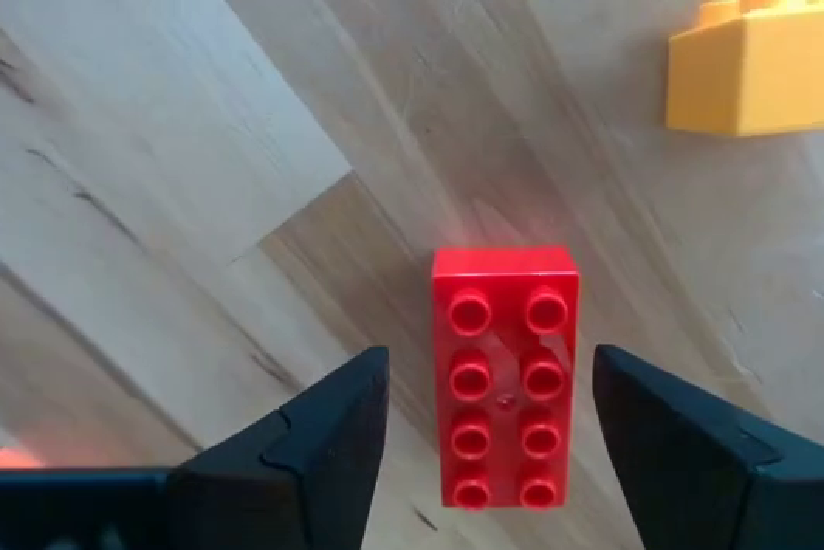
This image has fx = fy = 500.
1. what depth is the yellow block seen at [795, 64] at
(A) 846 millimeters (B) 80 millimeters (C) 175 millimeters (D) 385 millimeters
(B) 80 millimeters
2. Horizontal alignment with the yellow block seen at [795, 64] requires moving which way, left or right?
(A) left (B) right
(B) right
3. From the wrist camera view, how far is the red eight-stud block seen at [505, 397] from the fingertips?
8 millimeters
